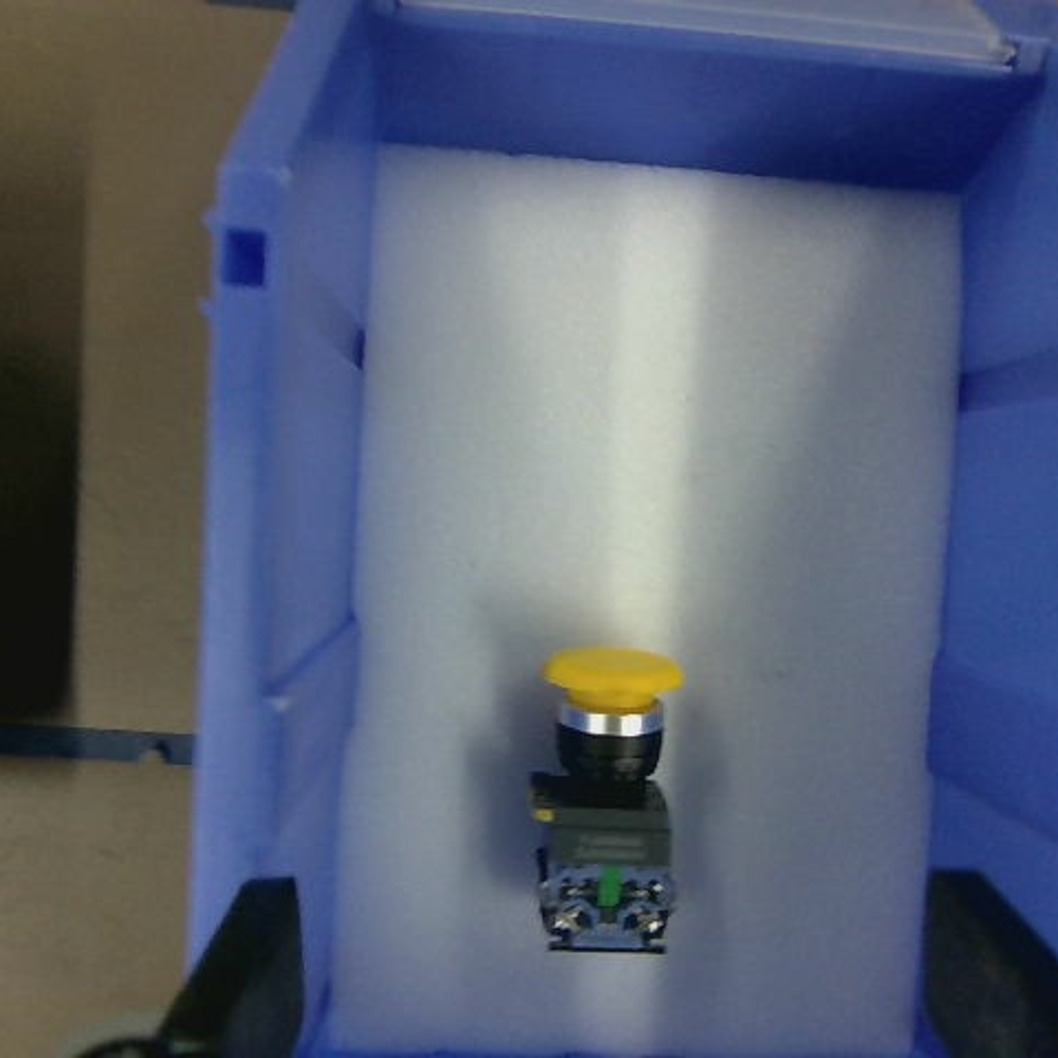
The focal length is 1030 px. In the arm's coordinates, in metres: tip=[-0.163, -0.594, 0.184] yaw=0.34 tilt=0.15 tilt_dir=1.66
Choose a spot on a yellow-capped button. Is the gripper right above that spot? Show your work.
Yellow-capped button: pixel (602, 677)
Where the gripper would land: (560, 753)
Gap right in the image ≈ 0.012 m
Gap up in the image ≈ 0.021 m
Image right, in the arm's axes = (cos(yaw), sin(yaw)) = (cos(0.34), sin(0.34)) = (0.943, 0.333)
Image up, in the arm's axes = (-sin(yaw), cos(yaw)) = (-0.333, 0.943)
Move = gap right × image right + gap up × image up = 0.012 × (0.943, 0.333) + 0.021 × (-0.333, 0.943) = (0.004, 0.024) m
Goal = tip + move = (-0.163, -0.594) + (0.004, 0.024) = (-0.159, -0.570) m
Distance to move = √(0.004² + 0.024²) = 0.024 m
Lined up (within 0.02 m)? 0.024 ≥ 0.02, so no
